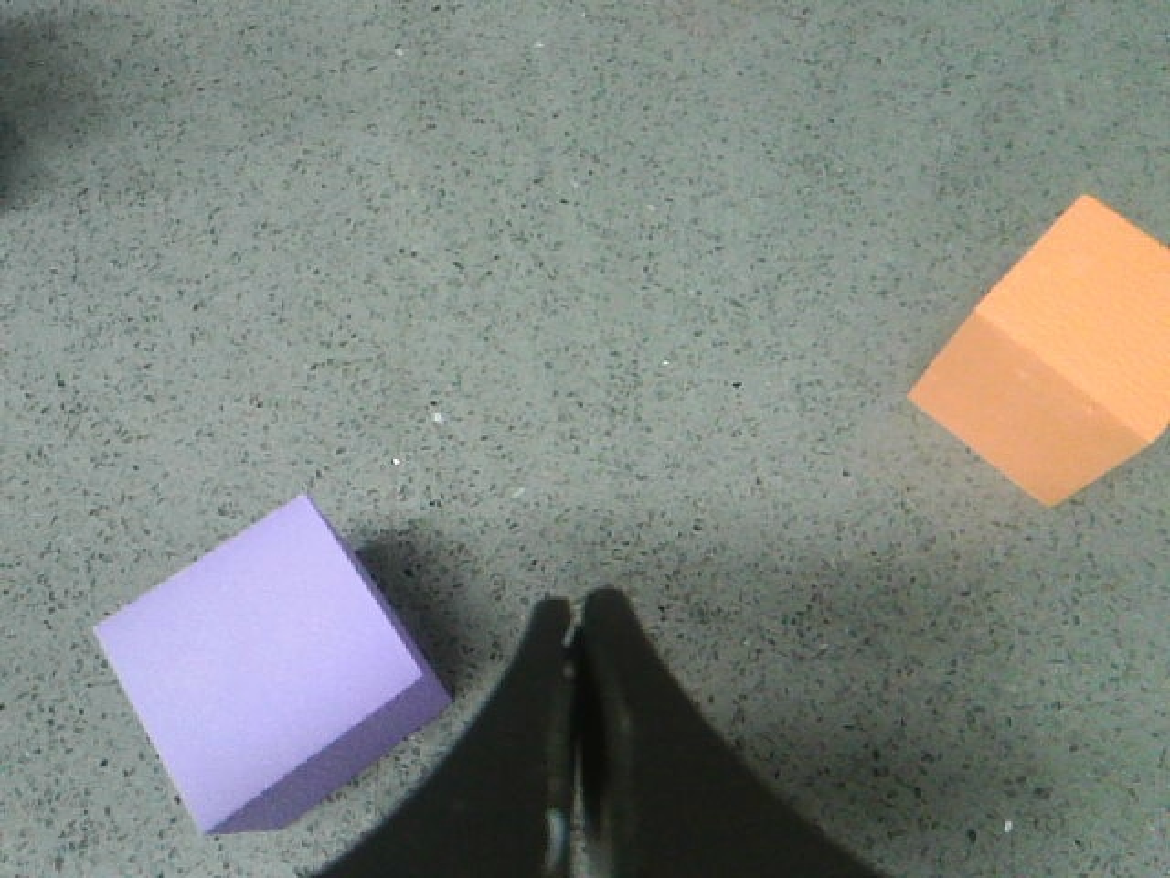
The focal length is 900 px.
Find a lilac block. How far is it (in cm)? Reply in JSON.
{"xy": [269, 672], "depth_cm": 22.4}
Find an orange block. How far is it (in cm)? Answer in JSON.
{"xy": [1050, 383], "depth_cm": 26.4}
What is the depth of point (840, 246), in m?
0.346
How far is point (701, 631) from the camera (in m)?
0.289
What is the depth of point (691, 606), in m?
0.292
